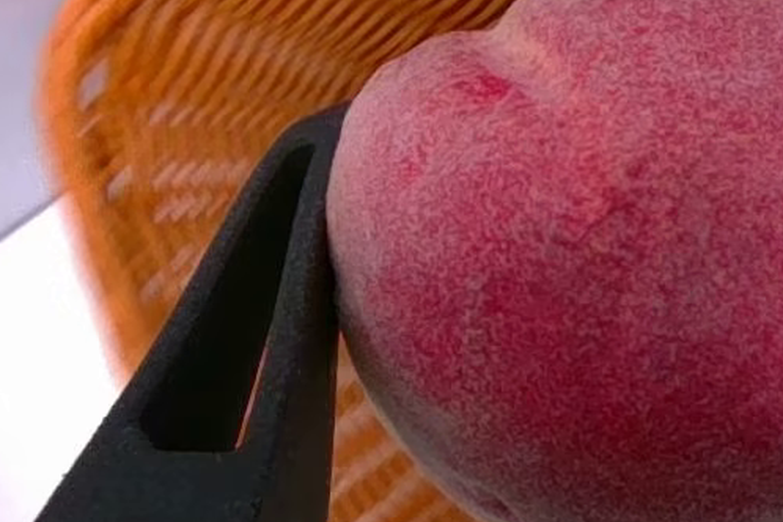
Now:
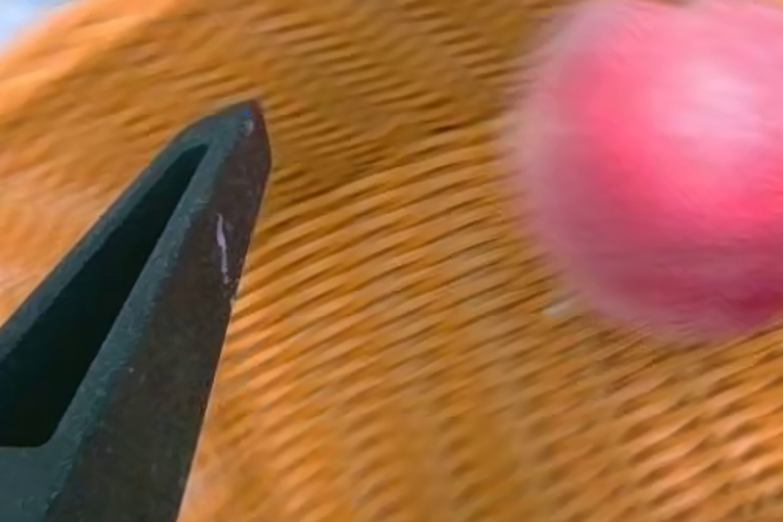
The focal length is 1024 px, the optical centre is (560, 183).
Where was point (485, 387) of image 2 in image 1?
hidden
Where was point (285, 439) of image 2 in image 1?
hidden
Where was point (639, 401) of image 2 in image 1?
out of view
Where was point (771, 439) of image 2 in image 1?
out of view
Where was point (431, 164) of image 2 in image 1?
hidden
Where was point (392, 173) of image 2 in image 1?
hidden
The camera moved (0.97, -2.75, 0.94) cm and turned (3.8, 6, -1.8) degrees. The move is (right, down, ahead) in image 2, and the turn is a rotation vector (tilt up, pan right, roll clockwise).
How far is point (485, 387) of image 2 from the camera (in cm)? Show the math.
Same point in image 1: hidden, so can't triangulate
Depth ≈ 26.4 cm
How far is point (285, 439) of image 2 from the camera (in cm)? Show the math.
Same point in image 1: hidden, so can't triangulate
Depth ≈ 27.7 cm
